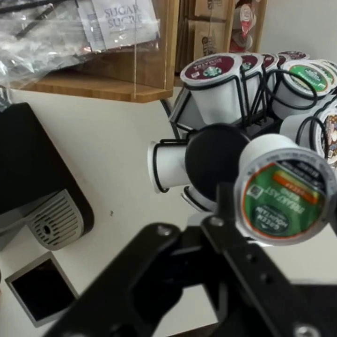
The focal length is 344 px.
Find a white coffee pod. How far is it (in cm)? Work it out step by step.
Position in the image: (283, 194)
Endpoints: (275, 245), (295, 143)
Size in pixels = √((295 − 275)² + (245 − 143)²) = 104 px
Actual size ≈ 5.1 cm
Distance from the camera = focal length × actual size ÷ size in pixels = 344 × 5.1 ÷ 104 = 16.9 cm
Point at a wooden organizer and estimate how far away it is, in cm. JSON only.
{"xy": [142, 91], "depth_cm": 33.5}
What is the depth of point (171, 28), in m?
0.33
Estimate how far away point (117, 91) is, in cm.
32.1
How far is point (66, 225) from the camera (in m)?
0.82
